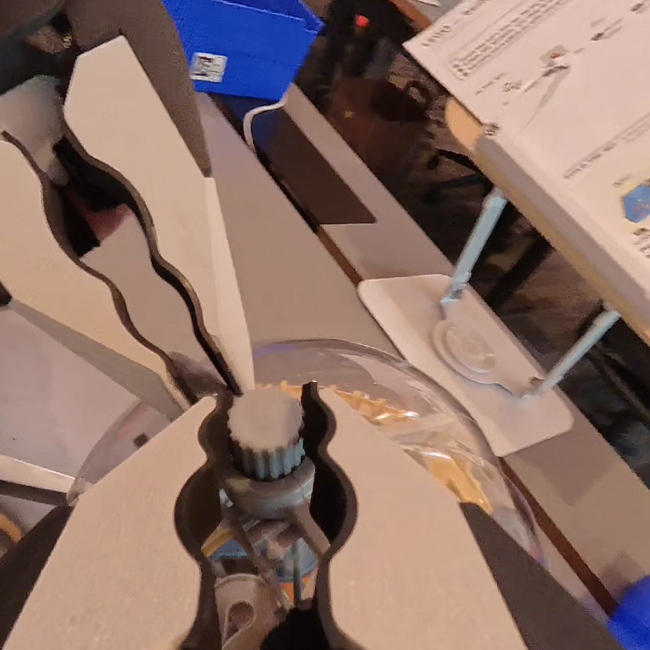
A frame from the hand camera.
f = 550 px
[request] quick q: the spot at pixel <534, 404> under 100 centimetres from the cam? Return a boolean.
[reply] True
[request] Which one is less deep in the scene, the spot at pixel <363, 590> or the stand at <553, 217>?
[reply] The spot at pixel <363, 590>
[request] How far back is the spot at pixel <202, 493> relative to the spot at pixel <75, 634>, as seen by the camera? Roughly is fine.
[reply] 3 centimetres
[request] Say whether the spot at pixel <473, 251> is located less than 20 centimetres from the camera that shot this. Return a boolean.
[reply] False
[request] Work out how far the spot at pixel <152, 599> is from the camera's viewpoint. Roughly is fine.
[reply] 7 centimetres
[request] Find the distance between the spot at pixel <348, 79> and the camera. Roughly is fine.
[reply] 267 centimetres
